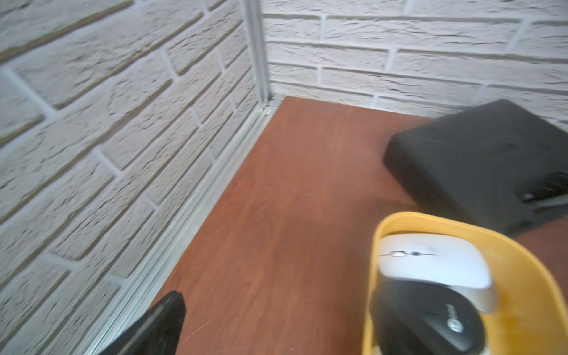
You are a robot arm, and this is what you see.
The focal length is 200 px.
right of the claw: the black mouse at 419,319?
Yes
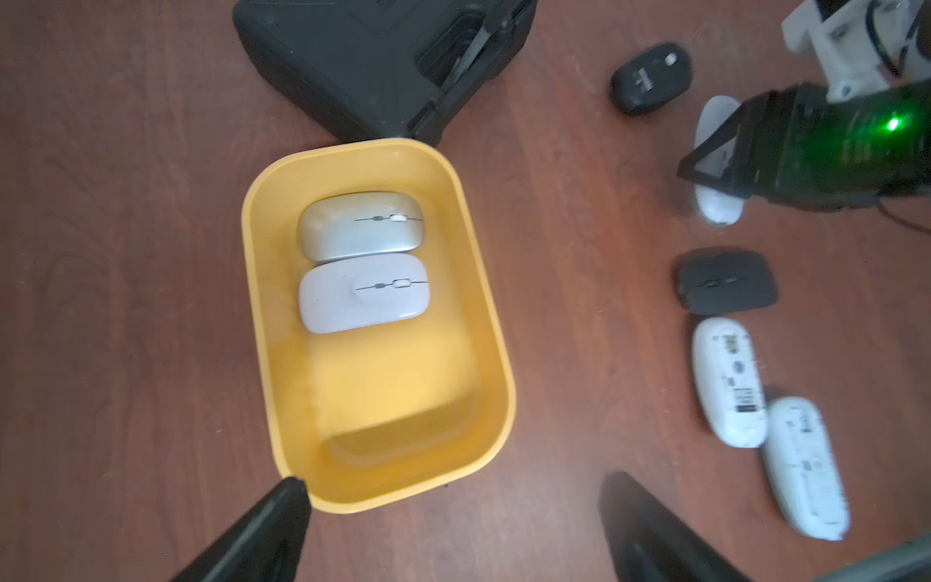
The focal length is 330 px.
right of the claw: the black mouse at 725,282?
Yes
